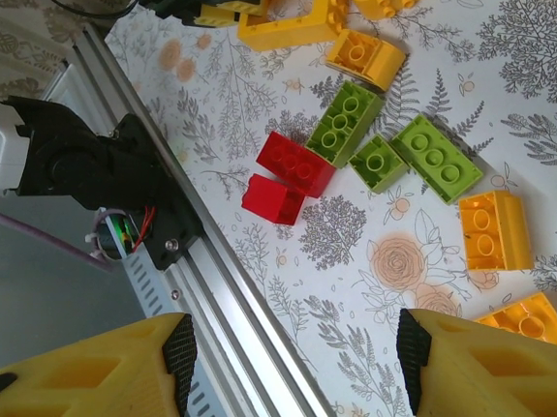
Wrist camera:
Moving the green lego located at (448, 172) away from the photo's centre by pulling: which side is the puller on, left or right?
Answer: right
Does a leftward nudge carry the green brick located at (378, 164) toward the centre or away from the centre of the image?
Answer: toward the centre
